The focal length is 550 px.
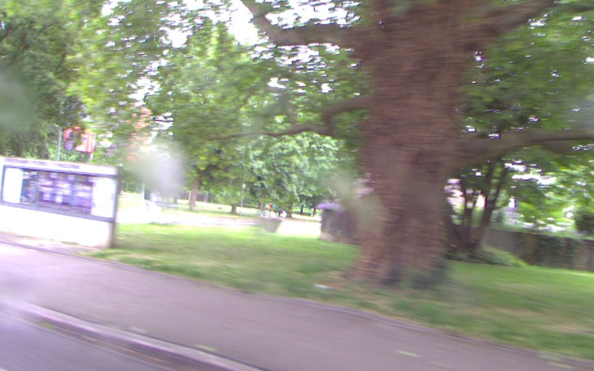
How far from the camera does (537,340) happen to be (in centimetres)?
676

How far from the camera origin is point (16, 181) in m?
13.6

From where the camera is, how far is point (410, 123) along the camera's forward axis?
8464 mm

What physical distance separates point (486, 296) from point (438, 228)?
1.38m

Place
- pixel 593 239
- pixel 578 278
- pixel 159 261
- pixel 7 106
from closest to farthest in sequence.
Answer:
pixel 159 261 → pixel 578 278 → pixel 7 106 → pixel 593 239

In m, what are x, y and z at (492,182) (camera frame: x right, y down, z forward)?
(7.66, -0.10, 21.68)

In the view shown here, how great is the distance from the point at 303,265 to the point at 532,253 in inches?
559

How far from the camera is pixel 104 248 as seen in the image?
1165cm

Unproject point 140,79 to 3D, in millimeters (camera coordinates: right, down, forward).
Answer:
(-2576, -1660, 9035)

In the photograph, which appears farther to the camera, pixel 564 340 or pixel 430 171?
pixel 430 171

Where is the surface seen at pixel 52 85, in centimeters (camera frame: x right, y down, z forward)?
(-1016, -398, 2273)

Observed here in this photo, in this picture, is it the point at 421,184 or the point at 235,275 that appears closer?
the point at 421,184

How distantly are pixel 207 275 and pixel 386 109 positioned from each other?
4029 mm

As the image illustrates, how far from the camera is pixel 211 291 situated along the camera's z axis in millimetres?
8638

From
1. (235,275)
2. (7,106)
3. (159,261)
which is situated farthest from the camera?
(7,106)

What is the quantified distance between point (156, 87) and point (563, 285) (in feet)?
44.5

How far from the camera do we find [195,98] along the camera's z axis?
2084 cm

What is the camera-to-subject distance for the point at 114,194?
38.8 feet

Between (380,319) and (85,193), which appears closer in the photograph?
(380,319)

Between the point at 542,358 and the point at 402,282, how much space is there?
3094mm

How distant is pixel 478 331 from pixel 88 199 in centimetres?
889

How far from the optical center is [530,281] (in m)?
15.5

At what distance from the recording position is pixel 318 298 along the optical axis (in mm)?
8215
